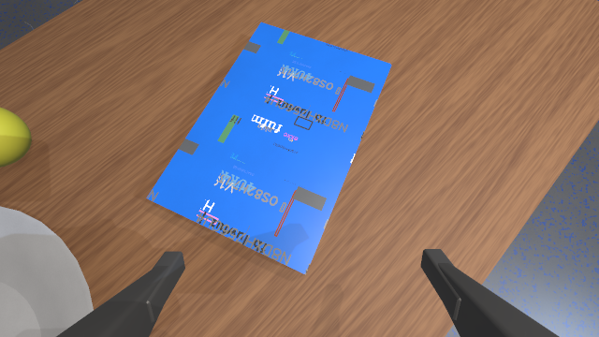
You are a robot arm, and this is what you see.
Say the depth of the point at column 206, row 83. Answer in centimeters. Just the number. 24
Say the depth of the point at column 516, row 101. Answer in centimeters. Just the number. 23
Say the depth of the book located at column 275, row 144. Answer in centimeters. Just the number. 19
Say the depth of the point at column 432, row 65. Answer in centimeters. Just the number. 24
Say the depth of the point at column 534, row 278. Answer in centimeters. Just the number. 18
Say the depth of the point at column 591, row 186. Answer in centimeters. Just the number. 20
